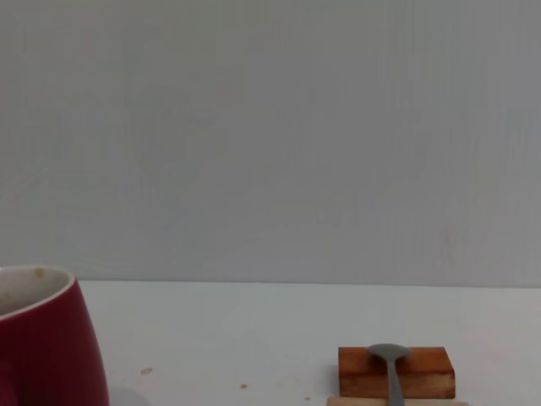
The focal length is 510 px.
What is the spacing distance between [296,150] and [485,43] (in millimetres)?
165

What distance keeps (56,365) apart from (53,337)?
0.011 m

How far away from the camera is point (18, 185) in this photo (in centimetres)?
49.7

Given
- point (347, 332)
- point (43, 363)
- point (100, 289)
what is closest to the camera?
point (43, 363)

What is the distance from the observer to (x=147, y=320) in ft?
1.311

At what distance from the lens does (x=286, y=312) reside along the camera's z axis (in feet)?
1.302

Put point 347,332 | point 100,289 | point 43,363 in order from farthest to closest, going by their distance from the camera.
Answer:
point 100,289
point 347,332
point 43,363

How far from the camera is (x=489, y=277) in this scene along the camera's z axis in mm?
431

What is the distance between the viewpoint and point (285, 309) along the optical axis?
0.405 metres

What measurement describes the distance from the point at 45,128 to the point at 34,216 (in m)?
0.091

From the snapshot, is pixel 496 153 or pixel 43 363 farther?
pixel 496 153

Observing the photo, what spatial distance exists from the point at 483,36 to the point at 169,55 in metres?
0.248

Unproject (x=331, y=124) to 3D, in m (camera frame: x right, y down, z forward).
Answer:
(0.046, -0.065, 0.421)

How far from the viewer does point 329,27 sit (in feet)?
1.315

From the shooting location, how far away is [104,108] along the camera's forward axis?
0.455 metres

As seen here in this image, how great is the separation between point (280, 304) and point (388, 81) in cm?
19.7

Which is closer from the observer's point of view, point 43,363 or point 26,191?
point 43,363

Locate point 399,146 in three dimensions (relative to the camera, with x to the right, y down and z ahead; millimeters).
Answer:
(100, -47, 417)

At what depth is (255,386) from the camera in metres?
0.294

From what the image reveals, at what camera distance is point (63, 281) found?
23.4cm

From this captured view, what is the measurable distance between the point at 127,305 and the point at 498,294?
303mm

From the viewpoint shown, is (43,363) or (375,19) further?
(375,19)

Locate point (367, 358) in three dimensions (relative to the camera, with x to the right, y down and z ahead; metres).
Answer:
(0.049, 0.084, 0.280)
